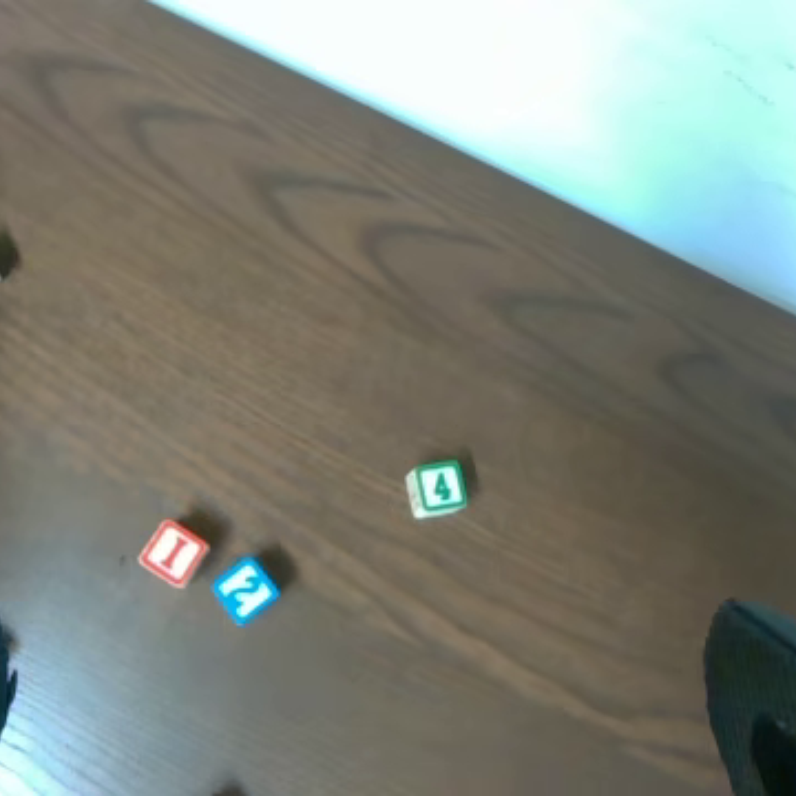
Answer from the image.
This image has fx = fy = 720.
Q1. To list the block located at (171, 553) ahead of the cube located at (436, 489) when naming things across the image from one edge to the other, which edge, left or right, do you begin at? Return JSON.
A1. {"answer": "left"}

Q2. In pixel coordinates, is x of the block located at (171, 553) minus x of the cube located at (436, 489) negative or positive? Return JSON.
A2. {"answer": "negative"}

